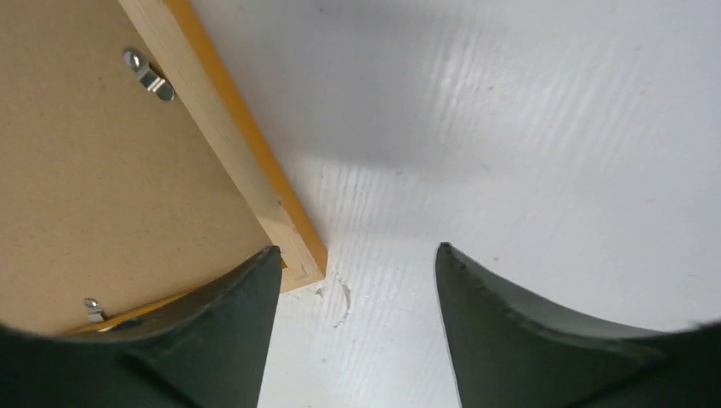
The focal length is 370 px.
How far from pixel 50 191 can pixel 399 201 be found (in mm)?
167

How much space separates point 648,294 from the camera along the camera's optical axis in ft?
0.70

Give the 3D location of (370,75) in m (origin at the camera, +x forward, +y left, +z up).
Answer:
(0.151, -0.004, 0.055)

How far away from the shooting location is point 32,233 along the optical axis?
7.22 inches

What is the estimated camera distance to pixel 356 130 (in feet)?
0.54

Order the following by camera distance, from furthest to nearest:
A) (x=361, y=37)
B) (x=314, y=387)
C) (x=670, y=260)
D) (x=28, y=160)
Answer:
(x=314, y=387), (x=670, y=260), (x=28, y=160), (x=361, y=37)

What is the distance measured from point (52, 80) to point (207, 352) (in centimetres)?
14.4

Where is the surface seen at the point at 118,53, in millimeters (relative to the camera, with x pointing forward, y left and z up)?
(144, 96, 61)

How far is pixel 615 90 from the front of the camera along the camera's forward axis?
0.15 m

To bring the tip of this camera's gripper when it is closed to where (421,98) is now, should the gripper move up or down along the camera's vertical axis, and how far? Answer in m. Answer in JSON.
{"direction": "up", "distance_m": 0.064}

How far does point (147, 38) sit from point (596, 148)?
0.640 feet

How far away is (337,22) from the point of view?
0.464ft

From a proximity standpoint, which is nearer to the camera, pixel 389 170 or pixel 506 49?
pixel 506 49

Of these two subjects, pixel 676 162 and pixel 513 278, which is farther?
pixel 513 278

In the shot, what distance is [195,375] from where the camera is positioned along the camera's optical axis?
0.237 feet

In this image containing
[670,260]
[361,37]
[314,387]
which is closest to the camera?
[361,37]

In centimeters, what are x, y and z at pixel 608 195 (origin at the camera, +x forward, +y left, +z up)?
(18.1, -12.3, 0.6)

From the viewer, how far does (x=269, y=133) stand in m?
0.16

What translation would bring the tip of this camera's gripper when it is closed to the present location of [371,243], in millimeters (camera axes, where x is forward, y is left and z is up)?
(46, -7, -1)

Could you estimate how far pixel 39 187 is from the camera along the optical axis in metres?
0.17

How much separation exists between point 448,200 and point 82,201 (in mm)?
178

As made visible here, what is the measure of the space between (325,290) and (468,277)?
12.2cm

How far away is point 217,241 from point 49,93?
0.09 metres

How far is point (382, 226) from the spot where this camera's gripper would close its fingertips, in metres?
0.04

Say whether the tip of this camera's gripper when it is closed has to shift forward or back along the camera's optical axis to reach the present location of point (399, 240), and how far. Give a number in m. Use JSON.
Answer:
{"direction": "forward", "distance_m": 0.046}

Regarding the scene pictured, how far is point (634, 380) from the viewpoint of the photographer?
0.05 meters

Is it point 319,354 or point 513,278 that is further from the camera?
point 319,354
